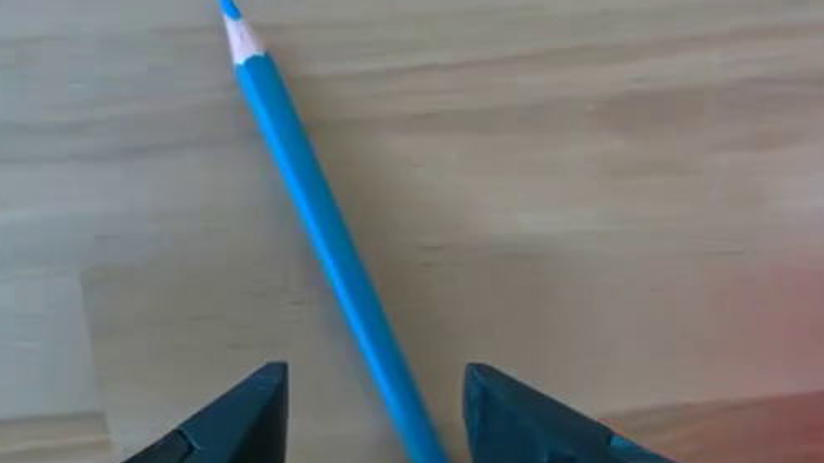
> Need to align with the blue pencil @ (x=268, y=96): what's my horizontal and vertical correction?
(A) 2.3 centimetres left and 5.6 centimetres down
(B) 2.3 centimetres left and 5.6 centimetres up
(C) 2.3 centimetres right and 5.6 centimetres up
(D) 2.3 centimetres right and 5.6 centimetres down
B
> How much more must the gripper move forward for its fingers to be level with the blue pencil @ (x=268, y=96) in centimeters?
1.5 centimetres
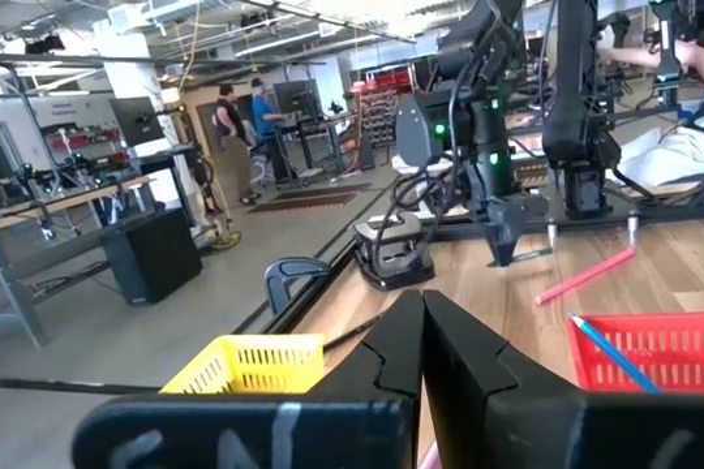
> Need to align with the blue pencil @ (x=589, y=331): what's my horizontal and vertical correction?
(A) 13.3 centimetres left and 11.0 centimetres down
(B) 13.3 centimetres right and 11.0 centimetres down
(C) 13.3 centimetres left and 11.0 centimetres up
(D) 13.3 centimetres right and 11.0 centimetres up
B
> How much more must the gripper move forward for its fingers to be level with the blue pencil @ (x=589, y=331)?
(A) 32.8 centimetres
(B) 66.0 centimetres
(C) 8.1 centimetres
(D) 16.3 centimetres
D
